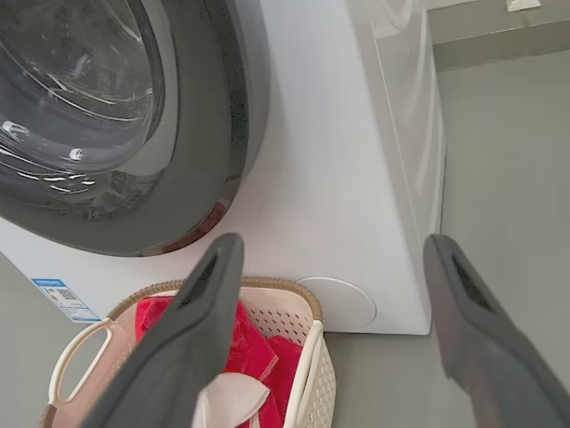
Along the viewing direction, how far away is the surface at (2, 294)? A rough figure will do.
39 in
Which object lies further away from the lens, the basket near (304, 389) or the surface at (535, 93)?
the surface at (535, 93)
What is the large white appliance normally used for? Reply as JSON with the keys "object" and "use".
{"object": "washing machine", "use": "washing clothes and other laundry"}
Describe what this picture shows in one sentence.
A gripper's two dark fingers reach toward a white front-loading washing machine and a light-coloured basket holding red and pale pink cloth on a grey floor.
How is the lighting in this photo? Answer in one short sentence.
The lighting is soft and even, with some reflections on the glass door.
